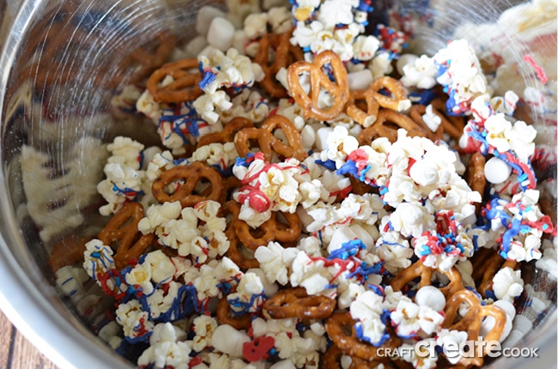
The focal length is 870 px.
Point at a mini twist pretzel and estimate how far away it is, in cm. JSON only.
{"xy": [427, 278], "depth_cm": 53.1}
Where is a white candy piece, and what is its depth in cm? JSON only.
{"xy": [229, 340], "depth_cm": 51.3}
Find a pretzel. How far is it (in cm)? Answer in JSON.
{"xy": [271, 140], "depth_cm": 57.8}
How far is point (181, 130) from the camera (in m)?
0.597
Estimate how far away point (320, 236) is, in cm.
55.0
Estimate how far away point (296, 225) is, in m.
0.556
